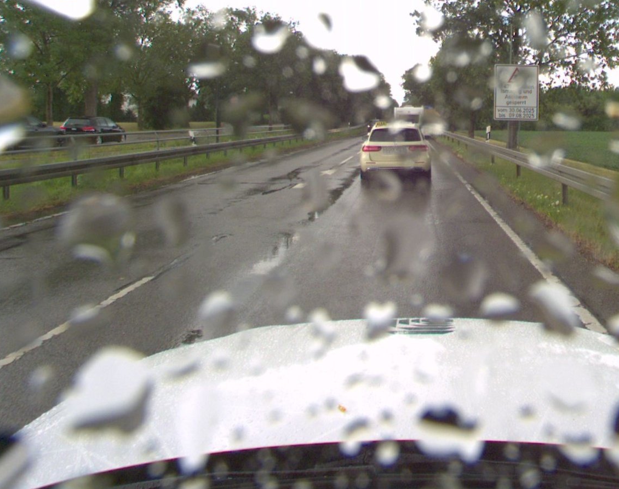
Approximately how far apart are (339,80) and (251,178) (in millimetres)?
56652

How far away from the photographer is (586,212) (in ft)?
26.0

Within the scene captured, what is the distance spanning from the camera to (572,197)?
388 inches

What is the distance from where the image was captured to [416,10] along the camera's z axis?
94.6 ft

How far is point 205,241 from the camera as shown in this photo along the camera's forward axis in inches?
293

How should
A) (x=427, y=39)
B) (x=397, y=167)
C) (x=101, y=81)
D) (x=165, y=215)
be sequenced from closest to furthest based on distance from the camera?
1. (x=165, y=215)
2. (x=397, y=167)
3. (x=427, y=39)
4. (x=101, y=81)

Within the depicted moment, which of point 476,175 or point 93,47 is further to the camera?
point 93,47

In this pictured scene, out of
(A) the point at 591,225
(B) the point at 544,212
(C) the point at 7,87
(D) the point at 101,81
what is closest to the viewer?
(A) the point at 591,225

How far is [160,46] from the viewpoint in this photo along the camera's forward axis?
5096 centimetres

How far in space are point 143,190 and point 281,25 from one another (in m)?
44.6

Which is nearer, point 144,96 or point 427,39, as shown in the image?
point 427,39

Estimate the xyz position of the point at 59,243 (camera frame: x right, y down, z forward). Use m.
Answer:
(-3.13, -0.10, 7.71)

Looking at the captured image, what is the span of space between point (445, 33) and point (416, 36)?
5.59 meters

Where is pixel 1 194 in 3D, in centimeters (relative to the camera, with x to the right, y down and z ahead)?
(-618, -115, 1225)

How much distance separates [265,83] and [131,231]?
47771 mm

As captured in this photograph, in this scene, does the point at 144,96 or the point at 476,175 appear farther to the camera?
the point at 144,96

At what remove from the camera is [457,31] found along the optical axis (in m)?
26.1

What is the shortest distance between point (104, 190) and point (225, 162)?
7615 mm

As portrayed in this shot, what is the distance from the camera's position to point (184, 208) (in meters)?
10.4

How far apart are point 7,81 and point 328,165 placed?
23.2 meters

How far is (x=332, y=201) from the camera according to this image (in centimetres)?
1045

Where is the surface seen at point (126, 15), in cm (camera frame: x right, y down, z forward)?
(-1474, -1833, 4329)

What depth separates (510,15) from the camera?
2365 centimetres
